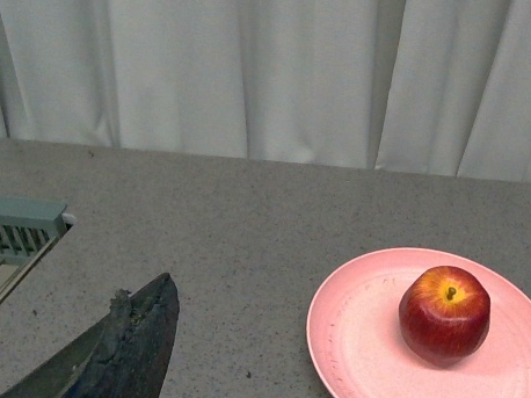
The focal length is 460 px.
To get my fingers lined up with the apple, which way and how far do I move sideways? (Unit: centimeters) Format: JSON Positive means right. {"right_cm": 9.3}
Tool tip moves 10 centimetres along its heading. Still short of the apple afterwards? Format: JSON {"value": true}
